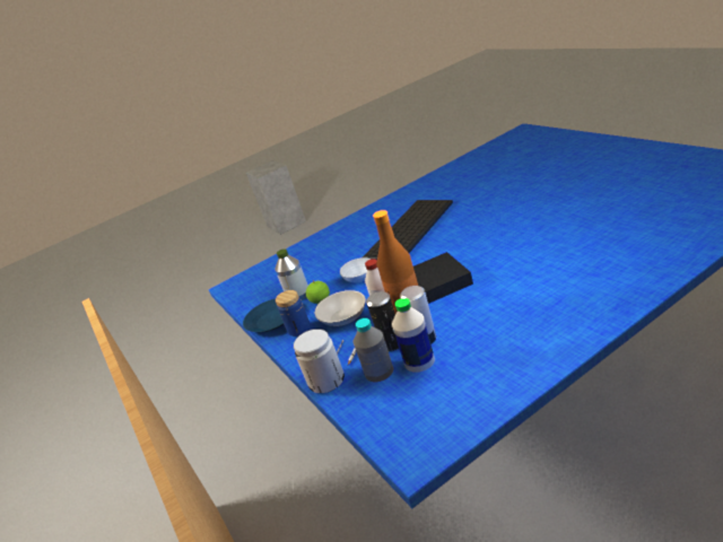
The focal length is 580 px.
- what's the gap in depth from the bottle @ (372,351) to the bowl @ (355,270)
(in centimeters) Answer in a sentence.
- The depth offset of the bowl @ (355,270) relative to the bottle @ (372,351) is 45 centimetres.
- what's the real distance the jar @ (319,361) to the spot at (671,154)
(in centimeters) Answer in a sentence.
- The estimated distance from the spot at (671,154) to the jar @ (319,361) is 127 centimetres.
- please estimate depth for the spot at (419,311)
(in centimeters) Answer in a sentence.
- Seen from the camera, the spot at (419,311) lies at a depth of 124 centimetres.
- Quick one: depth of the box @ (442,277) in centimeters? Tell me briefly.
- The box @ (442,277) appears at a camera distance of 145 centimetres.
